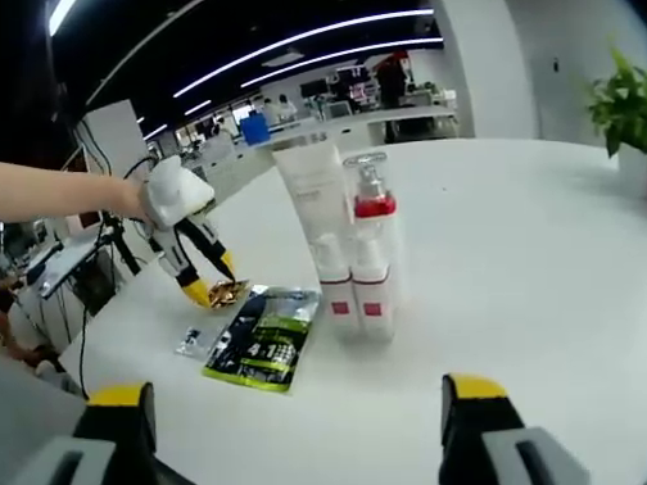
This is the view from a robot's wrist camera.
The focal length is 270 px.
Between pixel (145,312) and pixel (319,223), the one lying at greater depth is pixel (145,312).
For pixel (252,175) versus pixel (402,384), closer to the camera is pixel (402,384).
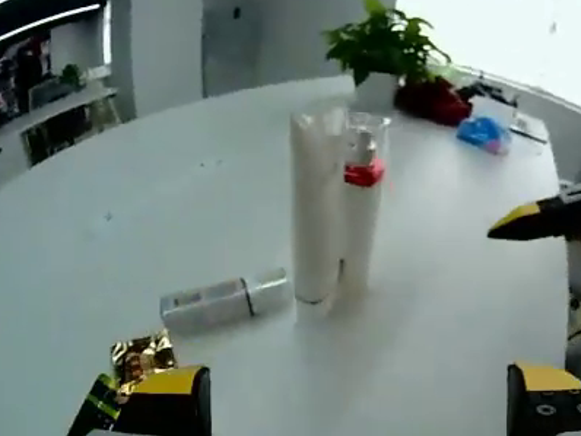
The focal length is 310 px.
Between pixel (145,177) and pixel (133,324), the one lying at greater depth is pixel (145,177).
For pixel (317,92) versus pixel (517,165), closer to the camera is pixel (517,165).
